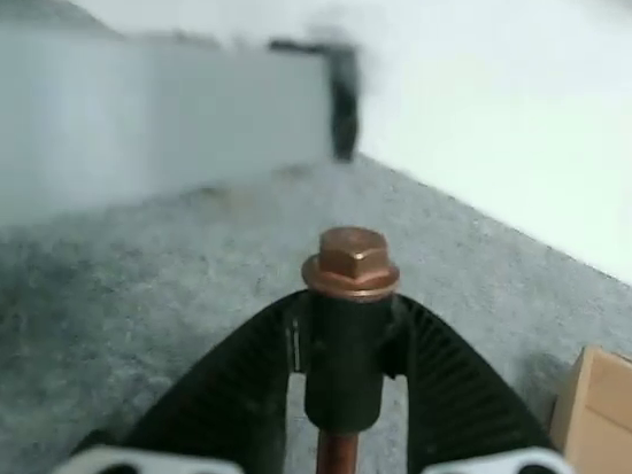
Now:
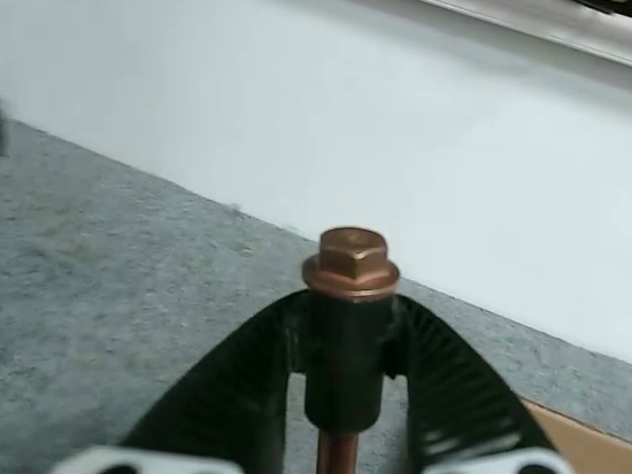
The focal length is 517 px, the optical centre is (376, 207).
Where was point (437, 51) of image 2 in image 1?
out of view
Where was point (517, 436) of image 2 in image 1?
on the gripper
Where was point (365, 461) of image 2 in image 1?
hidden
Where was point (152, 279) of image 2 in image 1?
[276, 213]
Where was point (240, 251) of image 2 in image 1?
[356, 193]
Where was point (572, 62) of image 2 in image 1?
out of view
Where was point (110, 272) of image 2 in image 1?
[240, 203]
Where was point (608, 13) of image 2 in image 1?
out of view
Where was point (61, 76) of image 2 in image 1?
[197, 12]
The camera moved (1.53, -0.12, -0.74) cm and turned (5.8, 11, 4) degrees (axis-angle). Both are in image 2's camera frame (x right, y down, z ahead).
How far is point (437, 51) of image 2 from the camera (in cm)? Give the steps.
Match in image 1: out of view, so can't triangulate
Depth ≈ 44.0 cm
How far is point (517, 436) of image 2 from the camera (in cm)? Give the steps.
Match in image 1: it moves with the camera, so can't triangulate
Depth ≈ 8.1 cm
